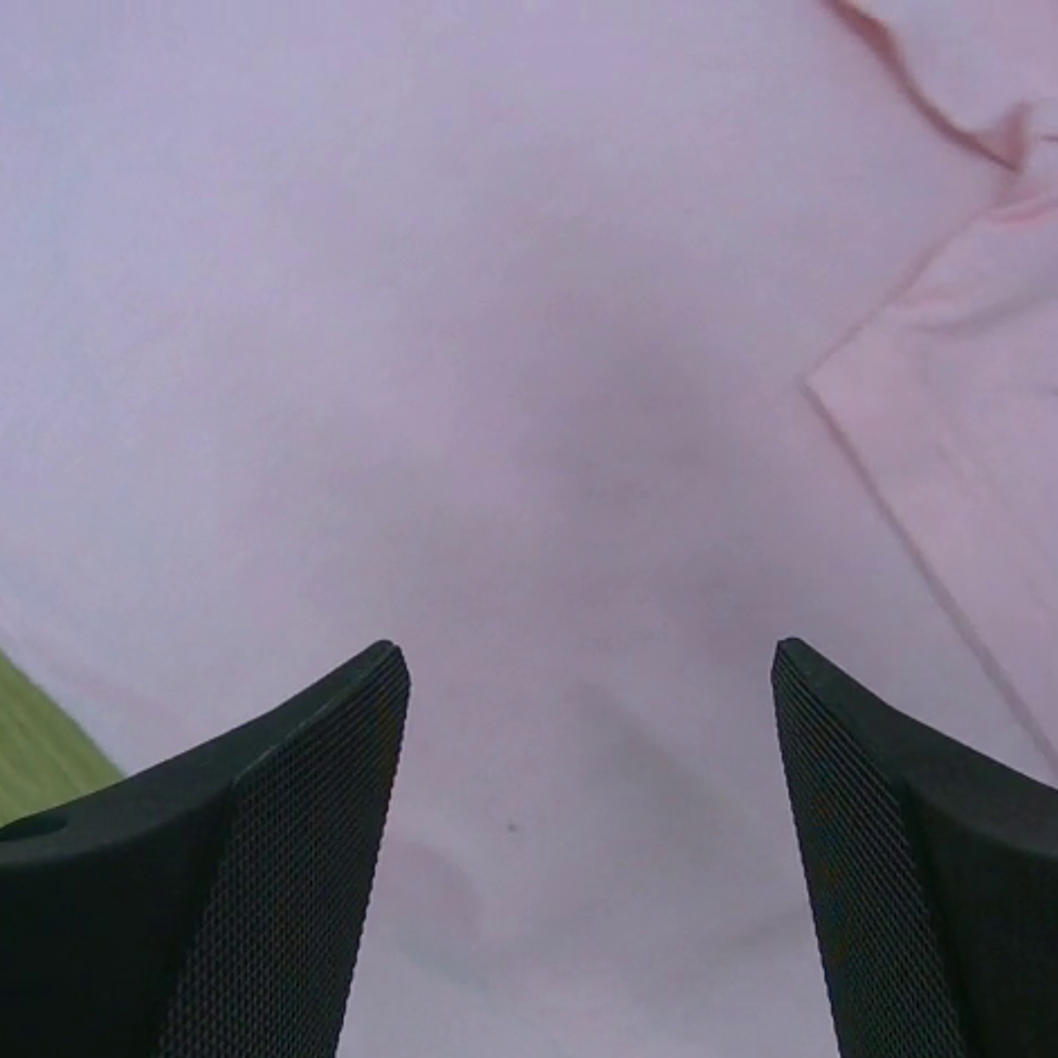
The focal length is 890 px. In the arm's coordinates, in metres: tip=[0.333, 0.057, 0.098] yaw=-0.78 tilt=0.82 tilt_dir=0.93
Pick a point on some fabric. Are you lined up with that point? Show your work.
Fabric: pixel (331, 326)
Where the gripper would land if lowered vertically: (645, 600)
Offset right in the image: about -0.083 m
Offset up in the image: about 0.073 m
Image right, in the arm's axes = (cos(yaw), sin(yaw)) = (cos(-0.78), sin(-0.78)) = (0.711, -0.703)
Image up, in the arm's axes = (-sin(yaw), cos(yaw)) = (0.703, 0.711)
Move = offset right * image right + offset up * image up = -0.083 * (0.711, -0.703) + 0.073 * (0.703, 0.711) = (-0.008, 0.110) m
New position = tip + move = (0.333, 0.057) + (-0.008, 0.110) = (0.325, 0.167) m
Distance to move = sqrt((-0.008)^2 + 0.110^2) = 0.110 m
Lined up (within 0.02 m)? 0.110 >= 0.02, so no
